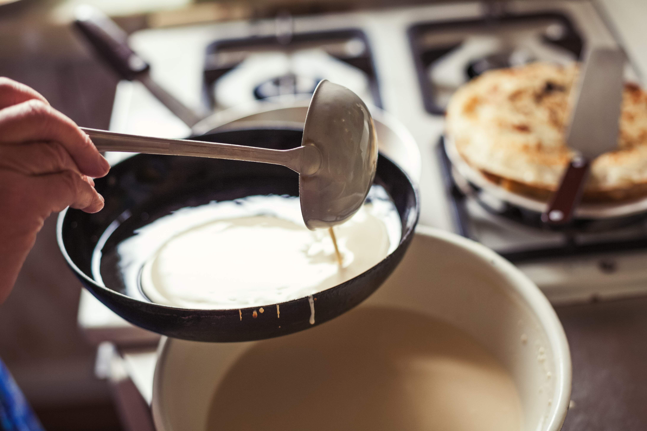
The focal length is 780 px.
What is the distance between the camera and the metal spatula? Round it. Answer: 29 inches or so.
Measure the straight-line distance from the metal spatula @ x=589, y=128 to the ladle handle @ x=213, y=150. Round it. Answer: They're about 16 inches apart.
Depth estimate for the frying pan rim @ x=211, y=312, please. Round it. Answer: 18 inches.
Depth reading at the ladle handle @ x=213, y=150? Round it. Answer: Looks like 19 inches.
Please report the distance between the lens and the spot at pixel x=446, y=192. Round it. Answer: I'd say 30 inches.
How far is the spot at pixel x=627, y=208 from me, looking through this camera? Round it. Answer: Looks like 27 inches.
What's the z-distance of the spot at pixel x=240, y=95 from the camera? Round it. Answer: Roughly 36 inches.
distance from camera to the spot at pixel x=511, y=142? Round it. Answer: It's 30 inches away.
